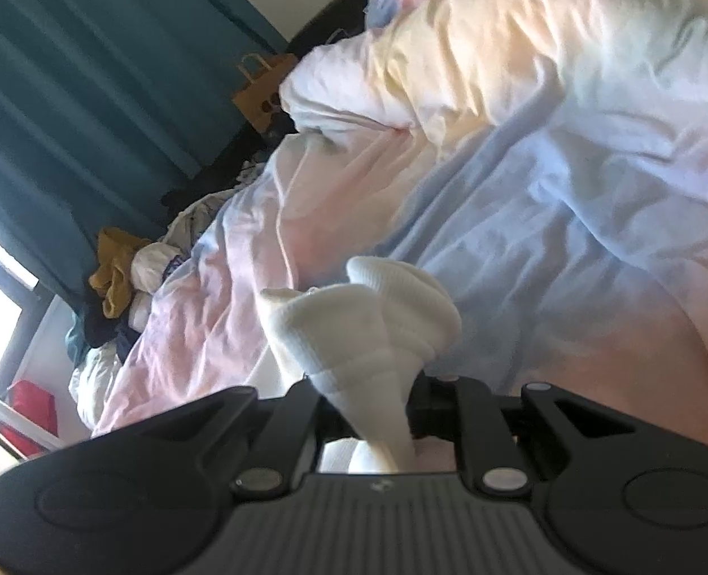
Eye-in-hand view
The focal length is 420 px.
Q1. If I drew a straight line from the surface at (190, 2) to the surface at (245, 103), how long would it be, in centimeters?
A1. 65.4 cm

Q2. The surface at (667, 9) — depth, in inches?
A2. 6.2 in

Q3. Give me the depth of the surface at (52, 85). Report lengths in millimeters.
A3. 1152 mm

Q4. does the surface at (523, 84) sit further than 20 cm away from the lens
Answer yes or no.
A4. yes

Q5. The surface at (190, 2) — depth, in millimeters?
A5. 1431 mm

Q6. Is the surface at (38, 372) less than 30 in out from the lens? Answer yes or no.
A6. no

